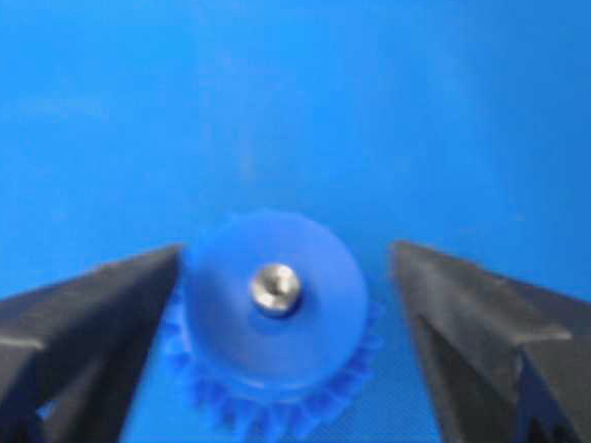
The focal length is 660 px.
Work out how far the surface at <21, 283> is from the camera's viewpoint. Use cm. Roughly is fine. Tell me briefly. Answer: I'd estimate 21 cm.
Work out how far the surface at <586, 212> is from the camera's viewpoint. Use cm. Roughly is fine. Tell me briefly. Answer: I'd estimate 25 cm.
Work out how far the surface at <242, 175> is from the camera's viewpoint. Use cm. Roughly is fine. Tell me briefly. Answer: I'd estimate 24 cm.
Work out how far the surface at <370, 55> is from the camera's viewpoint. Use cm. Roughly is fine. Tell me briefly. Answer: I'd estimate 27 cm.
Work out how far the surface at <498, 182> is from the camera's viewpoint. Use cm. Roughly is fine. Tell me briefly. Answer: I'd estimate 25 cm.
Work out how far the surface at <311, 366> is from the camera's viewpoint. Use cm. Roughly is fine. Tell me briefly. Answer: I'd estimate 17 cm.
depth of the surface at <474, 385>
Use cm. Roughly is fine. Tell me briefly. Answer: Somewhere near 13 cm.
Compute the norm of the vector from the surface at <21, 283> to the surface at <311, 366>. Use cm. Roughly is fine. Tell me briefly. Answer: Around 10 cm, point to point.
